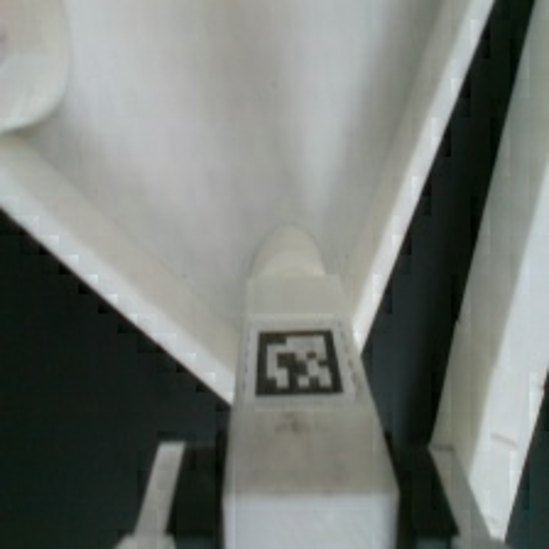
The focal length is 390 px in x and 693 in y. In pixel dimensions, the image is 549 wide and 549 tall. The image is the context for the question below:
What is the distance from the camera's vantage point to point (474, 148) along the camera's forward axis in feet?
0.539

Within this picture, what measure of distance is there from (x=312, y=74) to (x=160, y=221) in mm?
72

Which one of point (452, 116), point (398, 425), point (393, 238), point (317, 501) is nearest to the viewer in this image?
point (317, 501)

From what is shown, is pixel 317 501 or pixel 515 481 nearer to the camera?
pixel 317 501

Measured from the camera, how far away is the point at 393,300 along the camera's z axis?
174 mm

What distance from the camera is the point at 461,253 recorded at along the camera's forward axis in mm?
171

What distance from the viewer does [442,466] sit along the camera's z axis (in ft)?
0.255

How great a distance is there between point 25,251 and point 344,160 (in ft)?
0.447

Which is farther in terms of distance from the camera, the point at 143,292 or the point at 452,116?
the point at 452,116

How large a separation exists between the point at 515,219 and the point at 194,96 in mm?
128

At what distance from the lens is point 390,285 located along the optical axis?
173 millimetres

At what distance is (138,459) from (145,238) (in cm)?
6.1

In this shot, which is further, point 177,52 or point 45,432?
point 45,432

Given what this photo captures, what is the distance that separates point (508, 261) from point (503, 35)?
0.052 meters

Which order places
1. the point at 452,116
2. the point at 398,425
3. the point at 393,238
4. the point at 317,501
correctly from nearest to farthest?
the point at 317,501
the point at 393,238
the point at 452,116
the point at 398,425

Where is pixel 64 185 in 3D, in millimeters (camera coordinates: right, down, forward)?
(-85, -19, 155)

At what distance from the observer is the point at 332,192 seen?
16.3cm

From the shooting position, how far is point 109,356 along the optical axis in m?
0.173

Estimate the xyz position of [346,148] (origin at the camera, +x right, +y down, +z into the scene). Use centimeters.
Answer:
(2.8, -2.8, 16.0)

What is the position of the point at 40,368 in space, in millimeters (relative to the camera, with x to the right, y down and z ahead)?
(-106, 25, 173)

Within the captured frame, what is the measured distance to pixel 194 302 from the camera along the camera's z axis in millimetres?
164

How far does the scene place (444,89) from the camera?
0.141 m

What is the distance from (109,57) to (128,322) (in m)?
0.063
